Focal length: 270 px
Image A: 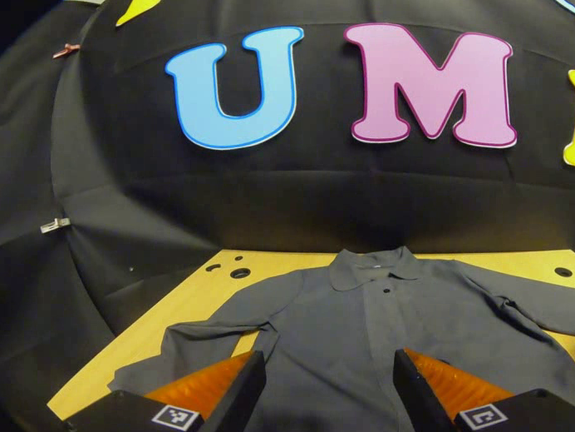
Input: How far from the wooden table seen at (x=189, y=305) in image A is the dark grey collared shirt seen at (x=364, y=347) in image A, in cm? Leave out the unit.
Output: 38.5
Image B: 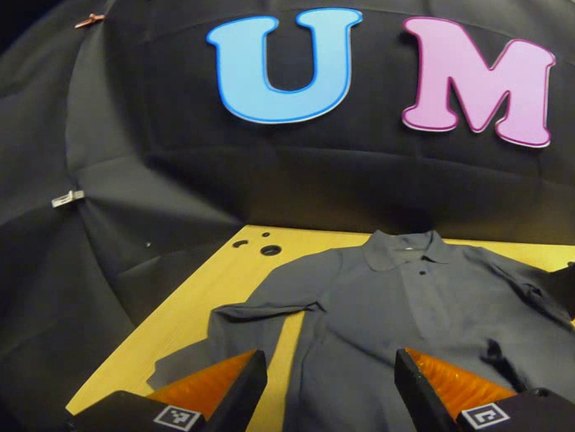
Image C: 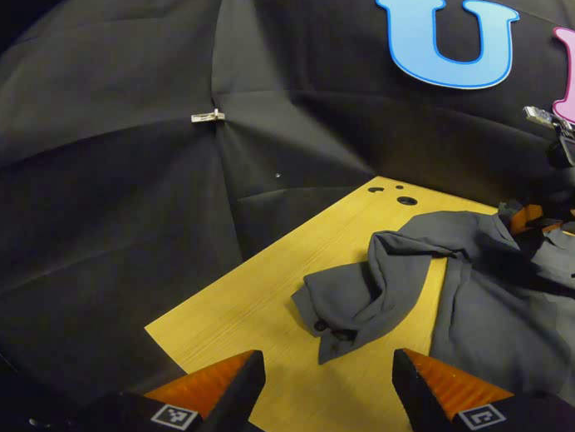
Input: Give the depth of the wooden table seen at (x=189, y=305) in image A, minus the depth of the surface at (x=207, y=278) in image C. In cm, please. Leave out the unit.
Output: -24.4
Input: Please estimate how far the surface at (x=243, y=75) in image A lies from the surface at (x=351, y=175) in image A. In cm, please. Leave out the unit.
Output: 35.2
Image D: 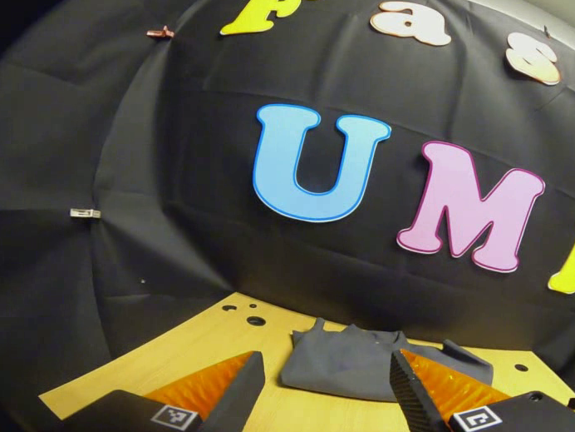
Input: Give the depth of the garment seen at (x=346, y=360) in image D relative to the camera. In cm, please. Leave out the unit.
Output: 53.0
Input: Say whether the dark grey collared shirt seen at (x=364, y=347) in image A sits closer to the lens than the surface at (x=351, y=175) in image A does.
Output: yes
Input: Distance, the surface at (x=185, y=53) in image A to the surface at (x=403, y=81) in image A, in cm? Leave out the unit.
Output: 50.6
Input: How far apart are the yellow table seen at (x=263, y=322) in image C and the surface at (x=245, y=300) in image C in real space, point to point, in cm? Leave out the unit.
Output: 5.0
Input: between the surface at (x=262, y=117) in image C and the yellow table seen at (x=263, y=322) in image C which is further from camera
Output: surface at (x=262, y=117) in image C
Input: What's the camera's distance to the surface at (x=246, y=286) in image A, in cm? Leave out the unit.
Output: 59.0
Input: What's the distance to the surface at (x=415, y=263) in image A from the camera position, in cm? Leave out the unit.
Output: 56.2
